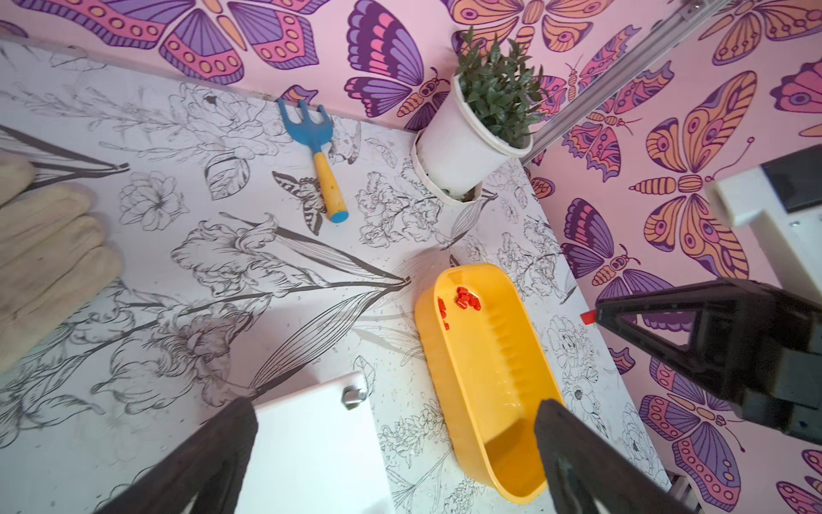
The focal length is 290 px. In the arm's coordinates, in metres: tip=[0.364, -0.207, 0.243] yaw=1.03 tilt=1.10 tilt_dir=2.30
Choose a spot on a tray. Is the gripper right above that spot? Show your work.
Tray: at (492, 375)
Where the gripper would land: (303, 428)
Gap right in the image ≈ 0.293 m
Gap up in the image ≈ 0.069 m
Image right, in the arm's axes = (cos(yaw), sin(yaw)) = (cos(1.03), sin(1.03)) = (0.515, 0.857)
Image up, in the arm's axes = (-sin(yaw), cos(yaw)) = (-0.857, 0.515)
Move = gap right * image right + gap up * image up = 0.293 * (0.515, 0.857) + 0.069 * (-0.857, 0.515) = (0.092, 0.287) m
New position = tip + move = (0.364, -0.207) + (0.092, 0.287) = (0.456, 0.080) m
Distance to move = sqrt(0.092^2 + 0.287^2) = 0.301 m
Lined up (within 0.02 m)? 0.301 >= 0.02, so no
